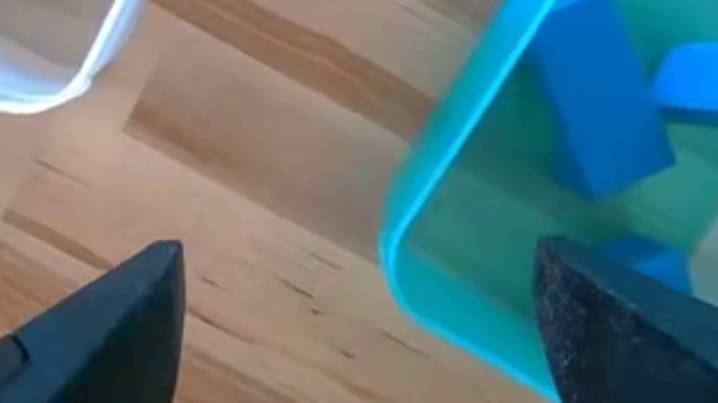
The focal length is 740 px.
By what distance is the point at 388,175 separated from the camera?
26.3cm

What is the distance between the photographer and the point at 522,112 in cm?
26.6

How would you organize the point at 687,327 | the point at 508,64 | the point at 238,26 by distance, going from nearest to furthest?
the point at 687,327
the point at 508,64
the point at 238,26

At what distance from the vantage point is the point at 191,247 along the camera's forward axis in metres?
0.26

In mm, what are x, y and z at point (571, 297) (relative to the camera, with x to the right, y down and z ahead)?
(27, 12, 96)

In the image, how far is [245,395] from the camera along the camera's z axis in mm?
270

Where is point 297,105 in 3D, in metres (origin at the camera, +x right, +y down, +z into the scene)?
(-0.022, -0.034, 0.254)

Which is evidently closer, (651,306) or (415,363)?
(651,306)

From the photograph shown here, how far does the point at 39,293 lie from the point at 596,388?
0.21 metres

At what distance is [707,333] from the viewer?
78 mm

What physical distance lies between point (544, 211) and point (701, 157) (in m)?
0.06

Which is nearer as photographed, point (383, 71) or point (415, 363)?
point (383, 71)

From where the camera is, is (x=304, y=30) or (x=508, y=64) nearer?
(x=508, y=64)

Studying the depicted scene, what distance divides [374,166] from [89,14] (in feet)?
0.37

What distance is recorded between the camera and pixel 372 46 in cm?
25.4

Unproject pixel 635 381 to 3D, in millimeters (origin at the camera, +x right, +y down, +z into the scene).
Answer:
(30, 19, 84)

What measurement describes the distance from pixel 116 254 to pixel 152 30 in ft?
0.26

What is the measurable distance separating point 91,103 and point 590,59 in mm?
164

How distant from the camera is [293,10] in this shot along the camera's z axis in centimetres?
24.8

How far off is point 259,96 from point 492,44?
8.0 cm

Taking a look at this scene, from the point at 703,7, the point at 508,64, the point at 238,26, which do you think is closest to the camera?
the point at 508,64

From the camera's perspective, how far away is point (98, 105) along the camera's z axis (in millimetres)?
244

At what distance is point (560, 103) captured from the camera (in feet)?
0.76
